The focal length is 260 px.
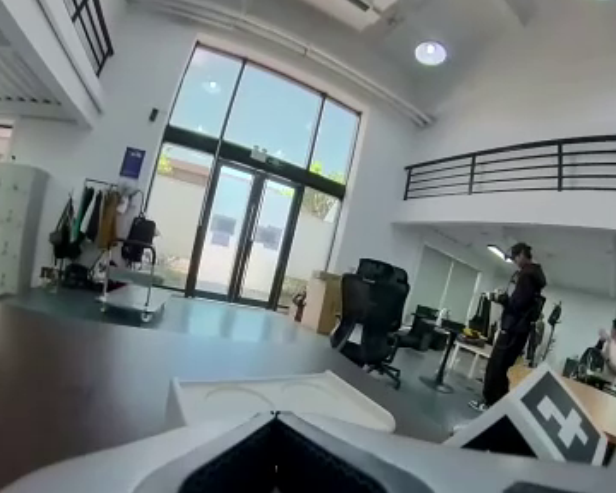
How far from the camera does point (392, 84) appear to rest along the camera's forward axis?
514.3cm

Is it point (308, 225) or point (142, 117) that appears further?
point (308, 225)

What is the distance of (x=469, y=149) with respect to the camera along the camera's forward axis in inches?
171.52

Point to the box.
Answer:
(278, 399)

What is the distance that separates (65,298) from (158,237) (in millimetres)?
1737

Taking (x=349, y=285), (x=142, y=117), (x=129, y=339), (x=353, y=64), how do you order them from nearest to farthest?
(x=129, y=339)
(x=349, y=285)
(x=142, y=117)
(x=353, y=64)

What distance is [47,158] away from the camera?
8.447 ft

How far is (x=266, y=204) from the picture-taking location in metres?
4.61

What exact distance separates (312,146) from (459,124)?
290.2 cm

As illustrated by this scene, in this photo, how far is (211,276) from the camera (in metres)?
4.18

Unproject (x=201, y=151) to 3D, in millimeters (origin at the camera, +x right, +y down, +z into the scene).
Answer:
(-1719, -1613, 3977)

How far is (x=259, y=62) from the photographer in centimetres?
431.6

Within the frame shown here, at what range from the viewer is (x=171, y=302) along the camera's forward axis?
3376 mm

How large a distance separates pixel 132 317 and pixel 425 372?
393.2 cm

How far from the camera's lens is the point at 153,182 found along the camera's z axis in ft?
11.95

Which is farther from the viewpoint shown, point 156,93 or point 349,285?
point 156,93

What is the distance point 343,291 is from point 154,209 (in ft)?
10.76

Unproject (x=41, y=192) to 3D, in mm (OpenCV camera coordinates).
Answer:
(-3615, -905, 2501)
